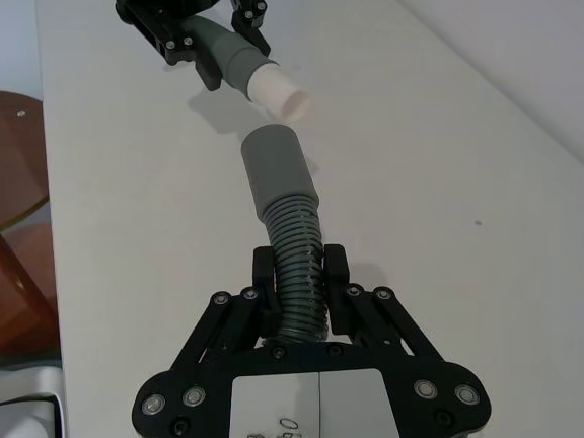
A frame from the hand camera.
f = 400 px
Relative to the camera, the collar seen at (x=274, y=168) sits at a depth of 0.177 meters.
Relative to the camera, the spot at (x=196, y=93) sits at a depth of 0.402 meters.
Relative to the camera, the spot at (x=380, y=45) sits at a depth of 0.461 meters.
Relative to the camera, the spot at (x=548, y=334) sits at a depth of 0.266 meters.
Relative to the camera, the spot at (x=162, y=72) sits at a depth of 0.422 meters.
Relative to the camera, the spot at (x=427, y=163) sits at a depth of 0.353 meters.
